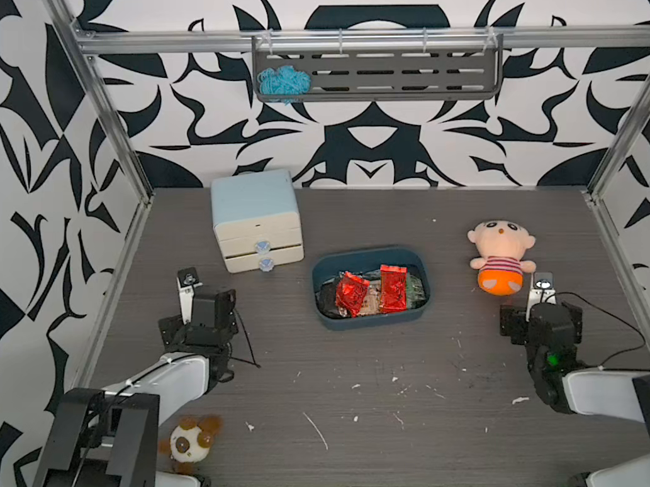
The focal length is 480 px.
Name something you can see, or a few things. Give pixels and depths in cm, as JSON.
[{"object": "red long tea sachet", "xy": [393, 279], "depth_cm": 99.3}, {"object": "red foil tea bag", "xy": [352, 291], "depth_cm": 94.6}, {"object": "blue crumpled item on shelf", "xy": [286, 82], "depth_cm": 92.0}, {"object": "small brown white plush dog", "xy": [189, 443], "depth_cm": 80.2}, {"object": "small blue cream drawer cabinet", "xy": [255, 219], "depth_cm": 96.7}, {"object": "teal plastic storage box", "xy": [327, 265], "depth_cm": 101.2}]
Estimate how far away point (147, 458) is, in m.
0.460
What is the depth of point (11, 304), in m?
0.803
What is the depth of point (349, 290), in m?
0.945
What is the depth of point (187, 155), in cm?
117.3
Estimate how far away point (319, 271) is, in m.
0.997
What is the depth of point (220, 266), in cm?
104.0
